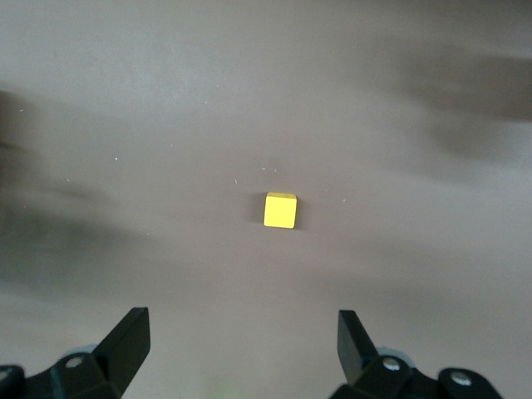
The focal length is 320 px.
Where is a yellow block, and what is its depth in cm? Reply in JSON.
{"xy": [279, 211], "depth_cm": 51.9}
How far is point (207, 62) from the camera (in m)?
0.536
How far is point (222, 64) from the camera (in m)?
0.535
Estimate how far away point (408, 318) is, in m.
0.594
